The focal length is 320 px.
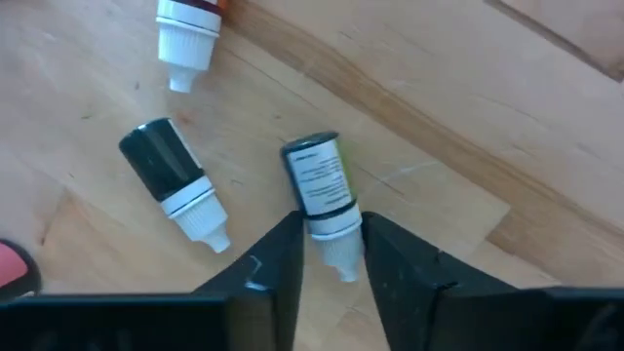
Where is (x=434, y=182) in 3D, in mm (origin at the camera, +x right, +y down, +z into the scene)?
(39, 2, 102)

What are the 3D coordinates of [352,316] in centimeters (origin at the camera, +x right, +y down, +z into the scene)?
(1.5, 5.3, 11.8)

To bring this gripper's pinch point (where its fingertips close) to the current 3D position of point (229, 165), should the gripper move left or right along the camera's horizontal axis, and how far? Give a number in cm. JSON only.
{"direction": "left", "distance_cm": 3.9}

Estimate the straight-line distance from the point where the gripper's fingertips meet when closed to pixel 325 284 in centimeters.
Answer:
2.4

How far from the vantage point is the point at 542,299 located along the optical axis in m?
0.037

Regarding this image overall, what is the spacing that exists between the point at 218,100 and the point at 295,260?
0.199ft

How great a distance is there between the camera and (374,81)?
97mm

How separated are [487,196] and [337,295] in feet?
0.203

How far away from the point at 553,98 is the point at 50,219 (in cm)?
18.7

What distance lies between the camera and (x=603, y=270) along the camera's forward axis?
100 millimetres

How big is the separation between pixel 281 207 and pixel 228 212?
2.0 cm

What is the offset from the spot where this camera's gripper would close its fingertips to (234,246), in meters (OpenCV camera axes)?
(-0.039, 0.008, 0.010)

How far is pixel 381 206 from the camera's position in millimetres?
106

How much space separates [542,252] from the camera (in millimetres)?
102

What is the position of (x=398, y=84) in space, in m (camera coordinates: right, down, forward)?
(0.026, -0.028, 0.096)

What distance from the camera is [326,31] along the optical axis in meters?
0.096

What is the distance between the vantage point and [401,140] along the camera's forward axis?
10.0 cm

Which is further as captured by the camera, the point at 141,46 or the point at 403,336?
the point at 141,46

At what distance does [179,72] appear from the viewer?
0.307 feet

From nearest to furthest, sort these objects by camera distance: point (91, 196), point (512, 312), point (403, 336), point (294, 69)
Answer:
1. point (512, 312)
2. point (403, 336)
3. point (294, 69)
4. point (91, 196)

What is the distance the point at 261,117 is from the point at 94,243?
0.297 feet

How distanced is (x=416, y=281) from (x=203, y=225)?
67 millimetres

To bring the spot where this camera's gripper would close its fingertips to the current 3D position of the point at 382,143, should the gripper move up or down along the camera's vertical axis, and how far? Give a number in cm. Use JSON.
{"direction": "up", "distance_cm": 2.8}

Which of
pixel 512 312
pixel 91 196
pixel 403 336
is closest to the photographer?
pixel 512 312

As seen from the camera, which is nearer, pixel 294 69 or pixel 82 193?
pixel 294 69

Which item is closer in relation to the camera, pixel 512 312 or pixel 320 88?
pixel 512 312

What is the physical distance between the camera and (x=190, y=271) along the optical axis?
12.5 centimetres
